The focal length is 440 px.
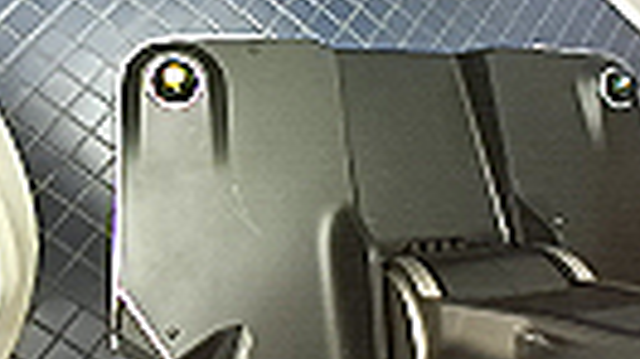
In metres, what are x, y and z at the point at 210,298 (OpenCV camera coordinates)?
(-0.099, 0.108, 0.392)

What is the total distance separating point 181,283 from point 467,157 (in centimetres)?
35.8

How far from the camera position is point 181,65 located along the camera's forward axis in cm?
41.8

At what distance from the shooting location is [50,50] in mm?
662

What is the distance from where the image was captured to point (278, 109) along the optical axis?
0.452 meters

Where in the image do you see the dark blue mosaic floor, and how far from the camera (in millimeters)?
[60, 12], 672 millimeters

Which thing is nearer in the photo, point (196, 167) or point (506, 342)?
point (506, 342)

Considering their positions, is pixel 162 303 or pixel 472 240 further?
pixel 472 240

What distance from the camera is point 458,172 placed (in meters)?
0.523

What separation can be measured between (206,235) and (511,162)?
1.143ft

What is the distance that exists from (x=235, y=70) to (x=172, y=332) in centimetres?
26.1

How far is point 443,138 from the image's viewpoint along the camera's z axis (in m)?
0.535

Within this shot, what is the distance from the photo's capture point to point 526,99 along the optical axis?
0.532 metres

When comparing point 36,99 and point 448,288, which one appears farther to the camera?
point 36,99

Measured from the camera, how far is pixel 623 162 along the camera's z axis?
53.2cm

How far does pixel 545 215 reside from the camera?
1.613ft

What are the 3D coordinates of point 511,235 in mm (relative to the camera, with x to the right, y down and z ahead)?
(217, 63, 500)

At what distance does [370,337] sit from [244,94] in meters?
0.265
